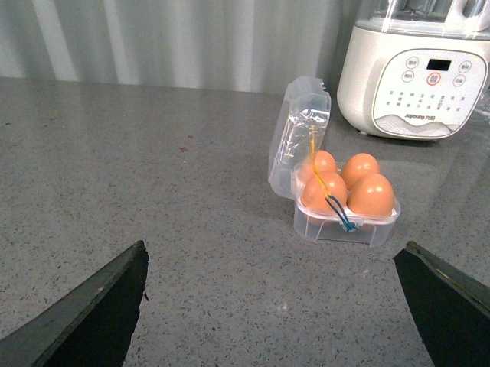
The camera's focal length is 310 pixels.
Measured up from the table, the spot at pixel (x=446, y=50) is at 15.2 cm.
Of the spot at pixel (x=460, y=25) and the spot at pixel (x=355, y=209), the spot at pixel (x=460, y=25) is higher.
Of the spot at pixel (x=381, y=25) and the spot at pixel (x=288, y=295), the spot at pixel (x=288, y=295) is lower.
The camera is 19.6 cm above the table.
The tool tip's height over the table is 12.5 cm.
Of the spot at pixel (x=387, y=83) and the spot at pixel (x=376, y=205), the spot at pixel (x=376, y=205) is lower.
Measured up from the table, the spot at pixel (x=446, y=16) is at 19.2 cm.
